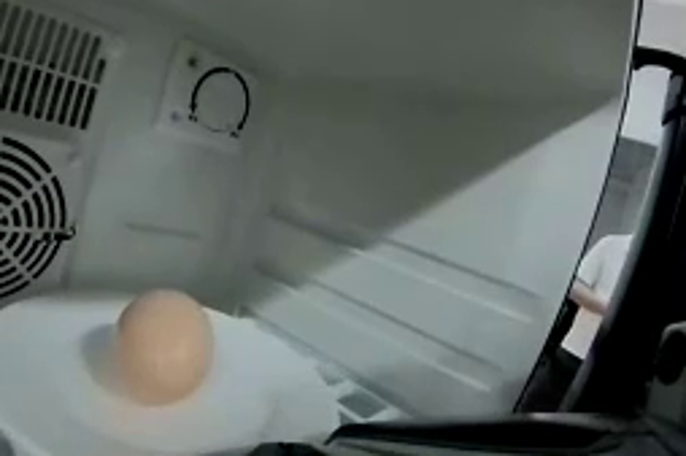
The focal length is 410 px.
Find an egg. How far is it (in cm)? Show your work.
Location: (163, 349)
Opposite edges: (163, 290), (163, 403)
Apparent span = 403 - 290 = 113 px
True span ≈ 4.3 cm
Depth = focal length × true span / apparent span = 410 × 4.3 / 113 = 15.6 cm
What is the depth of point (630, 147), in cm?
15.4
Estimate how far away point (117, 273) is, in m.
0.23
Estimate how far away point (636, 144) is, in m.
0.15
